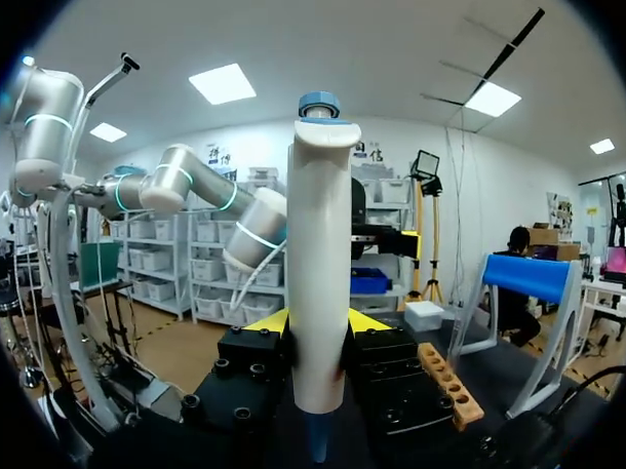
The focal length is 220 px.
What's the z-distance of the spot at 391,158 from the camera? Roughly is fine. about 8 ft
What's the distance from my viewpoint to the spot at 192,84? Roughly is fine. about 5 ft
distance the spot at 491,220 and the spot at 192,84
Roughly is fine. about 14 ft
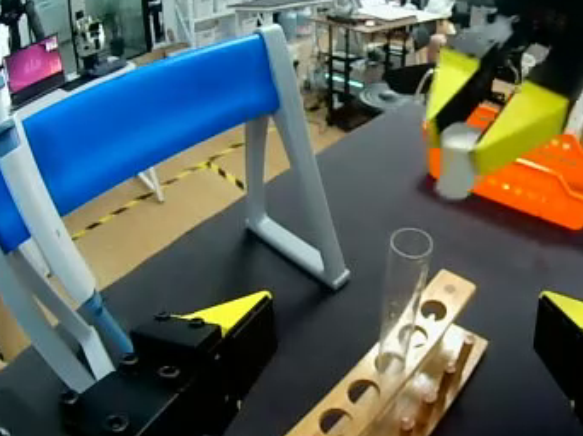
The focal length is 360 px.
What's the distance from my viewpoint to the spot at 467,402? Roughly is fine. about 1 ft
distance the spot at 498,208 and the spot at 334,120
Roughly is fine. about 7 ft
